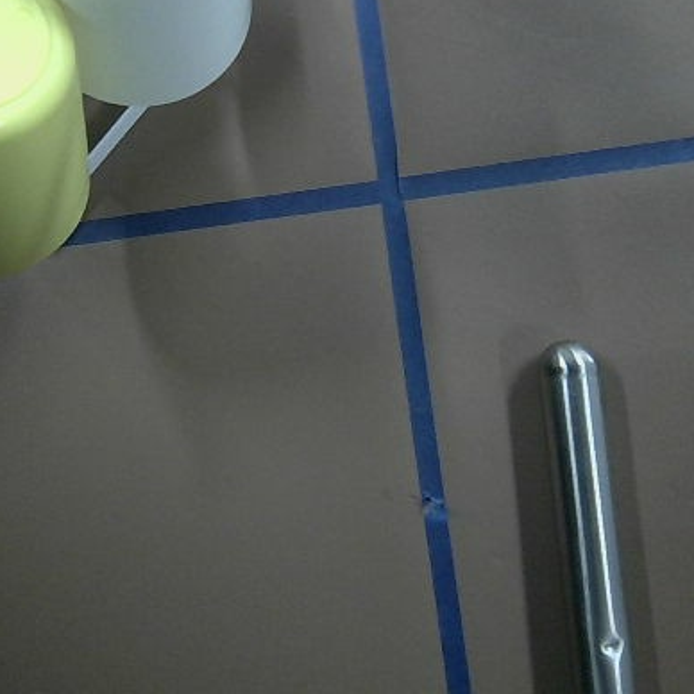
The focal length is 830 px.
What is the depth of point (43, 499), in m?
0.359
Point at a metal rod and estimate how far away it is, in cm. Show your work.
Position in the image: (571, 371)
Opposite edges: (567, 522), (615, 516)
Size in pixels = √((615 − 567)² + (522 − 516)²) = 48 px
Actual size ≈ 1.9 cm
Distance = focal length × actual size / size in pixels = 830 × 1.9 / 48 = 32.9 cm
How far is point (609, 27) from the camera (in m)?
0.340
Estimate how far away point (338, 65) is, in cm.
34.7
